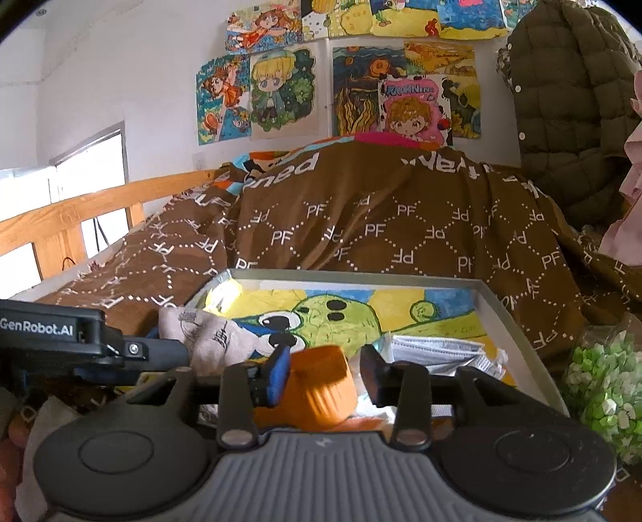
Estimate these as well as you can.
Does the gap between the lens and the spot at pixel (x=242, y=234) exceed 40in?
no
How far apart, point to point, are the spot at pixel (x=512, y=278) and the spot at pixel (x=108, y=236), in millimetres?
1837
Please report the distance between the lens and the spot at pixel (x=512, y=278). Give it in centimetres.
35.8
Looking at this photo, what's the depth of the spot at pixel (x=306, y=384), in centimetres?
16.1
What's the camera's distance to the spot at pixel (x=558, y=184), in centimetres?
50.3
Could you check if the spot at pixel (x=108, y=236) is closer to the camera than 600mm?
no
